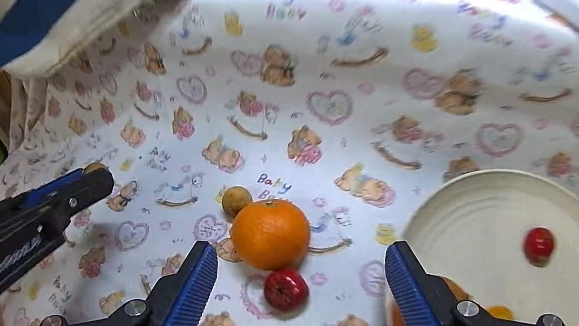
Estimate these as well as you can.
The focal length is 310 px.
### If you index the photo as a matrix with rows counted from the top, does the small red fruit near <286, 290> sit in an earlier row than the large orange near <269, 233>?
No

### Should the camera pan left to bring the cream plate near <466, 233> to the centre of the shot?
No

### If this image were a map with north pointing down, which of the large orange near <269, 233> or the small red fruit near <286, 290> would lie further north?
The small red fruit

